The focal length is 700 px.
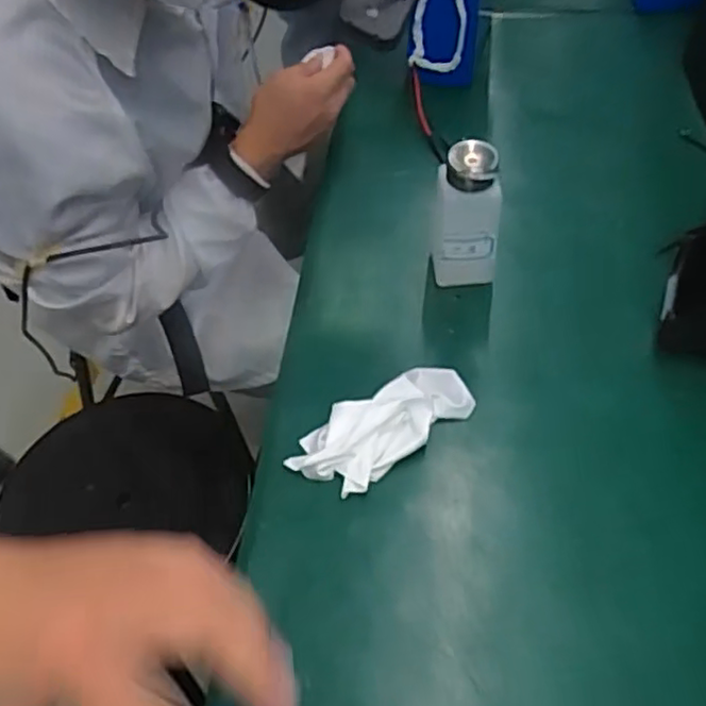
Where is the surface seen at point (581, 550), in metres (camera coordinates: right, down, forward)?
(0.169, 0.146, 0.517)

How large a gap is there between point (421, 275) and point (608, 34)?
0.43 m

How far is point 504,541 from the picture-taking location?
522mm

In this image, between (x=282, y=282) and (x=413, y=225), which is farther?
(x=282, y=282)

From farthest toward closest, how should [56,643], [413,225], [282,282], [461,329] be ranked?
[282,282]
[413,225]
[461,329]
[56,643]

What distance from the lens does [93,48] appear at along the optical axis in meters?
0.54

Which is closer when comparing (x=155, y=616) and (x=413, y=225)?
(x=155, y=616)

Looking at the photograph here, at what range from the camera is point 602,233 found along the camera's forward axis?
0.68 m

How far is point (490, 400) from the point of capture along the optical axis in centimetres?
58.5

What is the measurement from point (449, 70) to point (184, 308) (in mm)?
417

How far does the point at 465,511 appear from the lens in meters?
0.53

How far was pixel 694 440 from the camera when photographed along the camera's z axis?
1.801 ft

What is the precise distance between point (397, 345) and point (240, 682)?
352 mm

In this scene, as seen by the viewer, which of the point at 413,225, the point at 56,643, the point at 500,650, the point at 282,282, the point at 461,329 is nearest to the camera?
the point at 56,643

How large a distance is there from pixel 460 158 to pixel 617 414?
0.24 m

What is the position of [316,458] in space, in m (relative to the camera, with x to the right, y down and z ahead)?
(-0.028, 0.081, 0.532)

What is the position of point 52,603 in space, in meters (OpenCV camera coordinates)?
(-0.121, 0.101, 0.281)

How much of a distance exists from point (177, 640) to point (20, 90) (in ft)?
1.43

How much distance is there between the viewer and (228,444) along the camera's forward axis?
923mm

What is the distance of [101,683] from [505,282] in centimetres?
49.0

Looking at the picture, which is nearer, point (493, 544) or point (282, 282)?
point (493, 544)

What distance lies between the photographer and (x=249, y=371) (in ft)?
2.83

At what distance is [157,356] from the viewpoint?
0.87 metres
